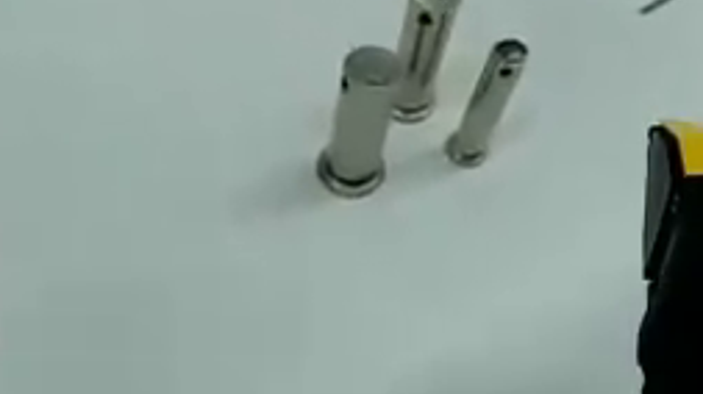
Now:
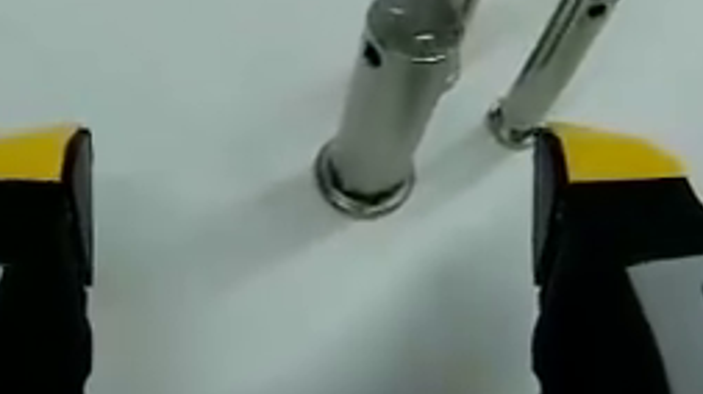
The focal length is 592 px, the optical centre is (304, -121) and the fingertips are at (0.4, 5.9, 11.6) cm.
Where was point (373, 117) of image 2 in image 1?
[353, 128]
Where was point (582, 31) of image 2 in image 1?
[500, 87]
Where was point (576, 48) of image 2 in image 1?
[499, 98]
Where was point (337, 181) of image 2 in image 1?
[331, 171]
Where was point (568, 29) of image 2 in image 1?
[490, 84]
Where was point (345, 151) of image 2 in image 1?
[336, 152]
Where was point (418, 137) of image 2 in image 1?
[382, 144]
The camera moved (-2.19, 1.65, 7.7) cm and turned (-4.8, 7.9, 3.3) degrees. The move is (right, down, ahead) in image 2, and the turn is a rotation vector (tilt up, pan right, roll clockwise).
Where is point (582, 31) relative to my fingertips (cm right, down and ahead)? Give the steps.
Match in image 1: (500, 87)
Lens distortion: large, but it has little effect on this depth
Corrected for the turn = (500, 87) rotated by (4.8, -7.9, -3.3) degrees = (419, 18)
Disparity in x = 419 - 582 = -163 px
Pixels from centre = 419 - 304 = 115 px
Depth = (focal length * move right - pixels from centre * move ahead) / disparity = (592 * (-2.19) - 115 * 7.7) / (-163) = (-1296.48 - 885.5) / (-163) = -2181.98 / (-163) = 13.4 cm
Right of the camera ≈ 7.0 cm
Down from the camera ≈ 3.9 cm
From the fingertips = (right, down, depth) - fingertips = (7.0, 3.9, 13.4) - (0.4, 5.9, 11.6) = (6.6, -2.0, 1.8) cm
Would closing now pinch that exact spot? no
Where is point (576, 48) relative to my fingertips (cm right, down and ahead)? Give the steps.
Match in image 1: (499, 98)
Lens distortion: large, but it has little effect on this depth
Corrected for the turn = (499, 98) rotated by (4.8, -7.9, -3.3) degrees = (418, 28)
Disparity in x = 418 - 576 = -158 px
Pixels from centre = 418 - 304 = 114 px
Depth = (focal length * move right - pixels from centre * move ahead) / disparity = (592 * (-2.19) - 114 * 7.7) / (-158) = (-1296.48 - 877.8) / (-158) = -2174.28 / (-158) = 13.8 cm
Right of the camera ≈ 7.1 cm
Down from the camera ≈ 4.4 cm
From the fingertips = (right, down, depth) - fingertips = (7.1, 4.4, 13.8) - (0.4, 5.9, 11.6) = (6.7, -1.5, 2.2) cm
Would closing now pinch that exact spot? no
